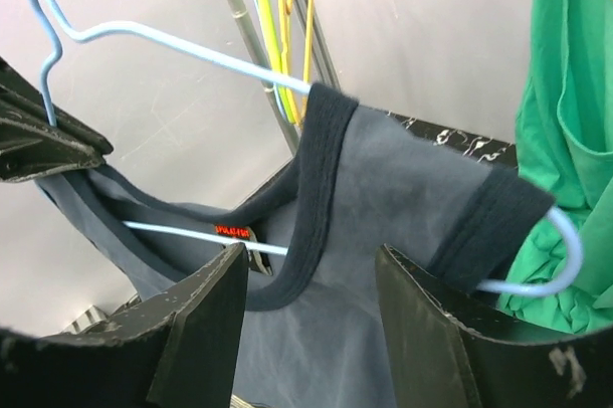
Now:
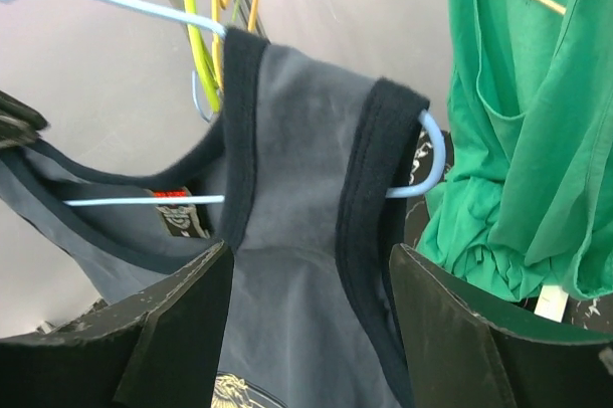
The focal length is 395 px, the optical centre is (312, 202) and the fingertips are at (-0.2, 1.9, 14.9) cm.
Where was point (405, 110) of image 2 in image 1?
[526, 210]
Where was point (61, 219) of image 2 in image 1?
[120, 239]
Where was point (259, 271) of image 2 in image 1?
[317, 320]
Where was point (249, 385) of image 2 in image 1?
out of view
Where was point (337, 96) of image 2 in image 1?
[438, 182]
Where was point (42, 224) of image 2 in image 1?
[101, 243]
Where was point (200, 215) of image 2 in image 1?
[263, 255]
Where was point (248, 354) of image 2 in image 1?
[296, 395]
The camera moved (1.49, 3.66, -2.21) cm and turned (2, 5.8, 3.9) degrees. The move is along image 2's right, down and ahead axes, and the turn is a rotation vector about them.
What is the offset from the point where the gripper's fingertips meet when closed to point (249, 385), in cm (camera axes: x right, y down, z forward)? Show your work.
In image 1: out of view, so can't triangulate
Depth by eye ≈ 30.4 cm
Right of the camera = (x − centre x) × depth ÷ focal length = (249 − 312) × 30.4 ÷ 395 = -4.8 cm
Down from the camera = (y − centre y) × depth ÷ focal length = (385 − 202) × 30.4 ÷ 395 = 14.1 cm
Offset = (right, down, depth) − fingertips = (-4.8, 14.1, 30.4) − (-0.2, 1.9, 14.9) = (-4.6, 12.2, 15.5) cm
Between the fingers? no
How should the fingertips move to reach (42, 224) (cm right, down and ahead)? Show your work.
In image 1: (101, 243)
Lens distortion: small
With the camera's turn undone = (101, 243) rotated by (-2, -5.8, -3.9) degrees = (49, 277)
Parallax in y = 277 − 224 = 53 px
Pixels from centre = 277 − 202 = 75 px
Depth = (focal length × move down − pixels from centre × move ahead) ÷ parallax = (395 × 3.66 − 75 × (-2.21)) ÷ 53 = (1445.7 − (-165.75)) ÷ 53 = 1611.45 ÷ 53 = 30.4 cm
Right of the camera ≈ -21.1 cm
Down from the camera ≈ 1.8 cm
Offset = (right, down, depth) − fingertips = (-21.1, 1.8, 30.4) − (-0.2, 1.9, 14.9) = (-20.9, -0.1, 15.5) cm
Between the fingers? no
